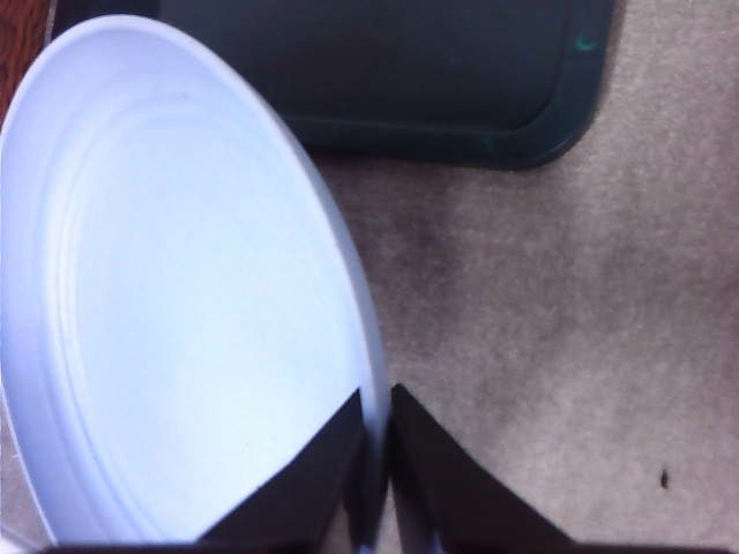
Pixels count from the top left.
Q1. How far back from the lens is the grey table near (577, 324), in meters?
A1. 0.167

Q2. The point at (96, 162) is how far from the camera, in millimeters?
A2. 182

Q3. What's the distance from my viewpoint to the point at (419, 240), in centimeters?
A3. 19.1

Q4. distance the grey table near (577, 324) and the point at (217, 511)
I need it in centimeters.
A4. 13.1

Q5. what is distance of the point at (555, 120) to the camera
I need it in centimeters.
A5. 16.7

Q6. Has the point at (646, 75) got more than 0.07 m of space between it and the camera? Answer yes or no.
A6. yes

